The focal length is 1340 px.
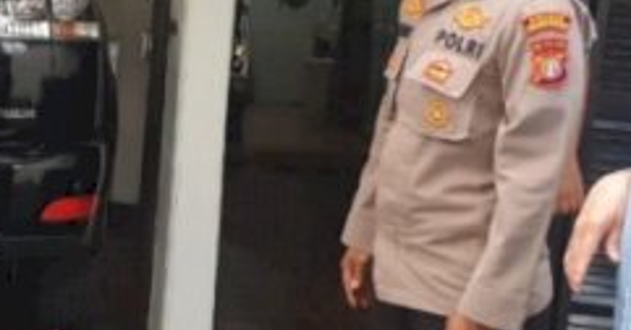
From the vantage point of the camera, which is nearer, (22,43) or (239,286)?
(22,43)

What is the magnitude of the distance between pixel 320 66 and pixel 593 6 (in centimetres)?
1177

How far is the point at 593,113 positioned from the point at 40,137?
1822 mm

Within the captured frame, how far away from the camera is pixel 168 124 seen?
190 inches

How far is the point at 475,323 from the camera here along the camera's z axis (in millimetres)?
2508

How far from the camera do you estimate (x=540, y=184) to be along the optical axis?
2511 millimetres

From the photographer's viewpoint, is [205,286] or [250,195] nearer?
[205,286]

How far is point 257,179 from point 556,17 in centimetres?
766

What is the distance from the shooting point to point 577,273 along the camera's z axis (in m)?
2.09

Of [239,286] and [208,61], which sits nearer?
[208,61]

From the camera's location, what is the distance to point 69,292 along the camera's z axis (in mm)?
5476

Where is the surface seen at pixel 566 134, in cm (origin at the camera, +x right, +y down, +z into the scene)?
(46, -6, 253)

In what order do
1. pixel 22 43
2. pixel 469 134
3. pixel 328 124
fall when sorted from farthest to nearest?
pixel 328 124 > pixel 22 43 > pixel 469 134

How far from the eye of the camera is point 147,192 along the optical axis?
17.1 feet

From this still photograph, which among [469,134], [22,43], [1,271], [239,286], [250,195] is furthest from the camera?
[250,195]

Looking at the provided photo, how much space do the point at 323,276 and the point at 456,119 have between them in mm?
4115

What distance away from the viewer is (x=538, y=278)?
2.66 metres

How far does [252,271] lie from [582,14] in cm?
416

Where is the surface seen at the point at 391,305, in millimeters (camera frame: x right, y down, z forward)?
(154, 287, 2771)

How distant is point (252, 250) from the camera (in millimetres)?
7204

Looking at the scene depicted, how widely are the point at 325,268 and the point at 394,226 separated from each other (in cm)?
413

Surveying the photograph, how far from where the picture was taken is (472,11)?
2.63 metres

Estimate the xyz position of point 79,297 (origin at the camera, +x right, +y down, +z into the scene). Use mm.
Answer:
(-983, 553, 5537)
